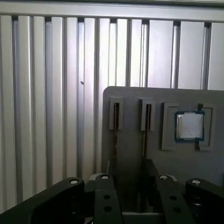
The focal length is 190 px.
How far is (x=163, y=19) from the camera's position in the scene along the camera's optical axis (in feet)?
0.746

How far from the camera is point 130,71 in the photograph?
232 millimetres

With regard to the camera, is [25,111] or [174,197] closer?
[174,197]

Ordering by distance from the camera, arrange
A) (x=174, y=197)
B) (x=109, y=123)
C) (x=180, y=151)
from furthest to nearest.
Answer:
(x=180, y=151) > (x=109, y=123) > (x=174, y=197)

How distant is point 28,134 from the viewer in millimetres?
239

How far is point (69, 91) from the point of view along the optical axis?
0.234 metres

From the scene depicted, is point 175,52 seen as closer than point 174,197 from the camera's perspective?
No

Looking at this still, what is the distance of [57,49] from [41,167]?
153mm

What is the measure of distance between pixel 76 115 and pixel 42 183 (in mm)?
103

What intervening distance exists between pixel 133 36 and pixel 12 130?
0.193 m

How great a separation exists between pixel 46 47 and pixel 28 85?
5.3 centimetres

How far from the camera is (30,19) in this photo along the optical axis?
0.227 m

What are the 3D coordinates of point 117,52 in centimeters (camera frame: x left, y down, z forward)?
(-0.7, -7.5, 23.0)

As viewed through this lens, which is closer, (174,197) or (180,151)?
(174,197)

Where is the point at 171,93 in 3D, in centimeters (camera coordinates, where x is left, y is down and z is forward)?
(-7.4, -2.3, 22.5)

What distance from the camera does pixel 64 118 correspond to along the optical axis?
238mm

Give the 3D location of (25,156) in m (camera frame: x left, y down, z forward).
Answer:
(0.113, 0.058, 0.241)

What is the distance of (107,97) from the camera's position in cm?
22.4

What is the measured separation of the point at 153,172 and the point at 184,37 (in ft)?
0.591

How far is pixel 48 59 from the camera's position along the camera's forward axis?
0.232 m

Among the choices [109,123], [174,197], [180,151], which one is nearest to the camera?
[174,197]

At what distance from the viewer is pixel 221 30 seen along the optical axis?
0.228 metres
